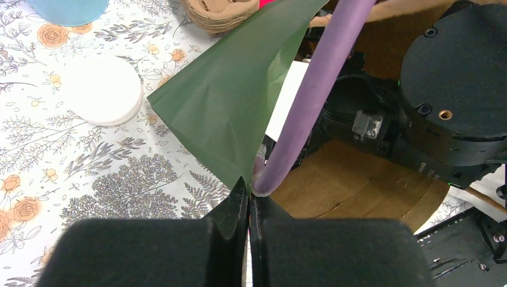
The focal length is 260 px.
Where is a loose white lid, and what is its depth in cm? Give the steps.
Pixel: (98, 89)
Edges: (102, 56), (102, 125)
Apparent size = 125 - 56 = 69 px
Physical size ≈ 9.2 cm
Distance from the camera = focal length × physical size / apparent size = 260 × 9.2 / 69 = 34.7 cm
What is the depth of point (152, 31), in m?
0.389
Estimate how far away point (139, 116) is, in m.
0.364
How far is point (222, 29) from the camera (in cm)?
35.5
